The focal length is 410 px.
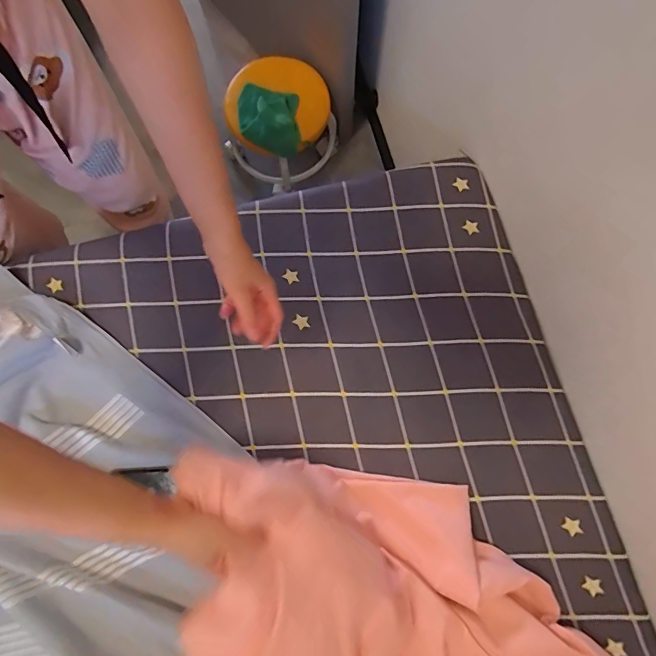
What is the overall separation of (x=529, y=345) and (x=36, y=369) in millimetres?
736

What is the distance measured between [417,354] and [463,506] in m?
0.219

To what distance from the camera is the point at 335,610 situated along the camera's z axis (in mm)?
411

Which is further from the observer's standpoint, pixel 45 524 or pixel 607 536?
pixel 607 536

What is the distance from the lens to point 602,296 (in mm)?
521

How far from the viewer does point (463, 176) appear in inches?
26.78

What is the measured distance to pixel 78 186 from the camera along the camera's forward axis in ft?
2.160

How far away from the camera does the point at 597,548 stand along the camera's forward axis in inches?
21.90

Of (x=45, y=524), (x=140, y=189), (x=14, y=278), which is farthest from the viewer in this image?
(x=140, y=189)

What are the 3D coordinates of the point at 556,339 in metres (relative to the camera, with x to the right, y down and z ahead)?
(0.335, 0.018, 0.609)

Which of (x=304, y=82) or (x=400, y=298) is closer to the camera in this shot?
(x=400, y=298)

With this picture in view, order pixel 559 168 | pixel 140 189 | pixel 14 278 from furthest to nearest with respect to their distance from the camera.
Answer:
pixel 140 189, pixel 14 278, pixel 559 168

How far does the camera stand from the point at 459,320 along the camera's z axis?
0.634m

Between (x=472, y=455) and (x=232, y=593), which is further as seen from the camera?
(x=472, y=455)

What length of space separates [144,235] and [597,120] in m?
0.624

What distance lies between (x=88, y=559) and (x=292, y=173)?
936 millimetres

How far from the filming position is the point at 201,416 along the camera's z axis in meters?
0.606

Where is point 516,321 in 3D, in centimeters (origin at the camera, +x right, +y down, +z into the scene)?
(28.7, -0.9, 63.2)

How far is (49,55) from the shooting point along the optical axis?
1.580ft

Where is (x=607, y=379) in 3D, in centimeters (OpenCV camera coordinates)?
(37.5, 6.9, 55.7)

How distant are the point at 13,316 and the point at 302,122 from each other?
0.779 m

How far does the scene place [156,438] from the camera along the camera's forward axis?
1.953 ft

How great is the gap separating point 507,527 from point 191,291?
573 millimetres
